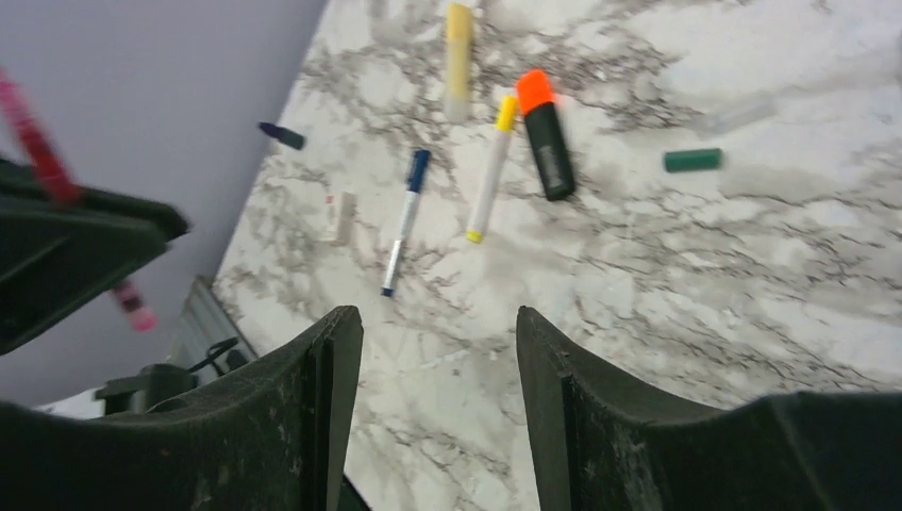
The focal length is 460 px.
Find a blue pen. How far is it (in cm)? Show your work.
Location: (421, 154)
Edges: (386, 296), (423, 150)
Size in pixels = √((423 − 386)² + (296 − 150)²) = 151 px
Real size ≈ 14.1 cm
Distance from the camera = focal length × real size ÷ size in pixels = 460 × 14.1 ÷ 151 = 43.0 cm
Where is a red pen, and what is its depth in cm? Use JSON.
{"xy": [54, 180], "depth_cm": 17.3}
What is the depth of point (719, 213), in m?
0.269
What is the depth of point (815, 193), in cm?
24.1
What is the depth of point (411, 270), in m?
0.421
